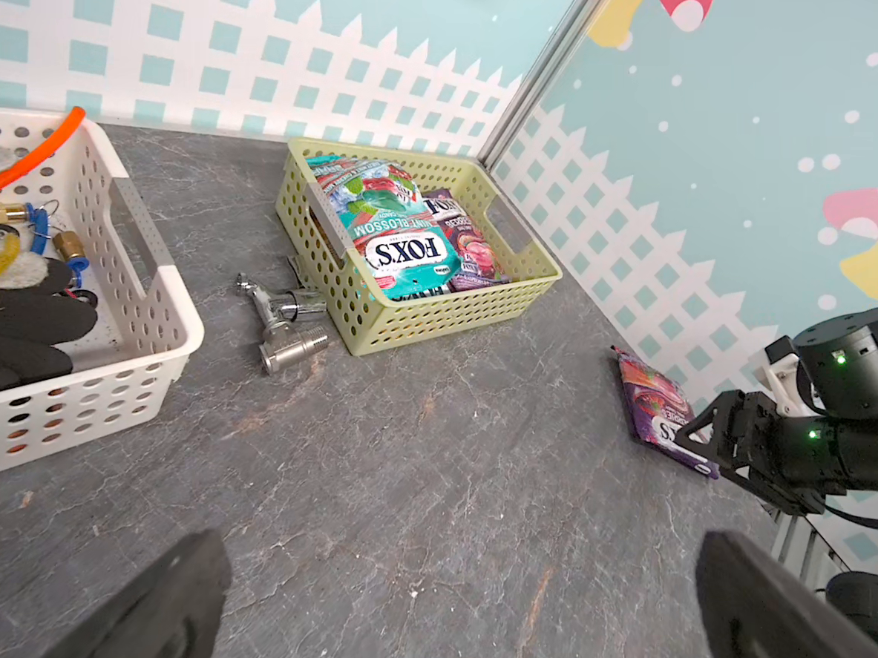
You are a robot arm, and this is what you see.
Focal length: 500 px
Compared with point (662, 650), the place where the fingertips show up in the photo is higher.
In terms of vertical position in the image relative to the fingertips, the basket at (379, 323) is further up.
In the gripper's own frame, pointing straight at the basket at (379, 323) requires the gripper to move down.
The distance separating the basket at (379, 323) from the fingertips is 34.3 cm.
